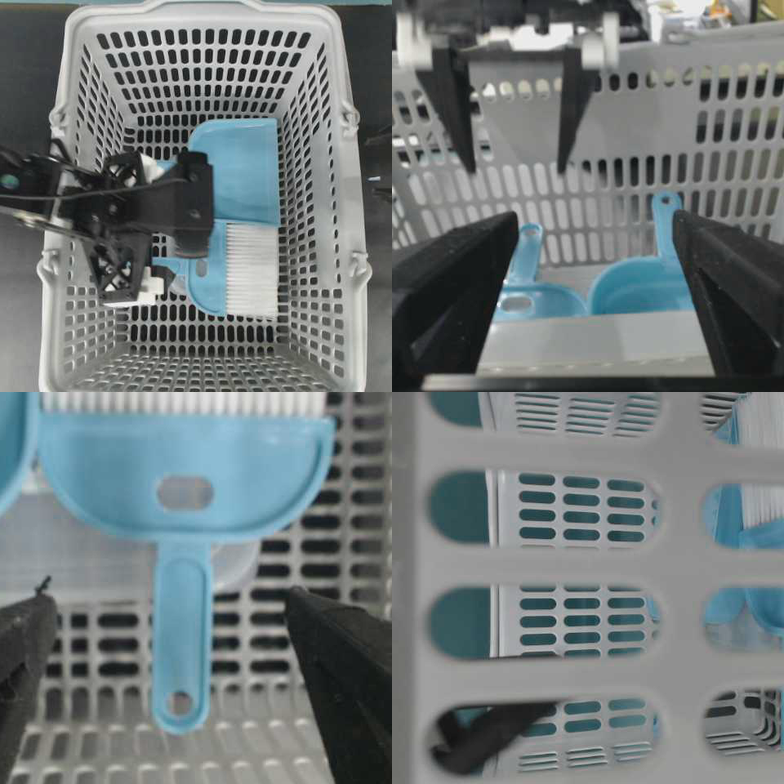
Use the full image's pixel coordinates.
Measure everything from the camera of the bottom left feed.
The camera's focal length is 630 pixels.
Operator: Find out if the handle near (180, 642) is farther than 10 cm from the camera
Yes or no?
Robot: yes
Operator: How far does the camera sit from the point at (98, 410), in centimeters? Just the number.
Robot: 26.9
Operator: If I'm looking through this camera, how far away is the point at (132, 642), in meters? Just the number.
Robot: 0.368
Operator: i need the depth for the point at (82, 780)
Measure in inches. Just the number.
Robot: 11.8
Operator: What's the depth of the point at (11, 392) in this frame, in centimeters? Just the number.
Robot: 26.5
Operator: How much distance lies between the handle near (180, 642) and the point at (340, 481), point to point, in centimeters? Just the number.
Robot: 16.0
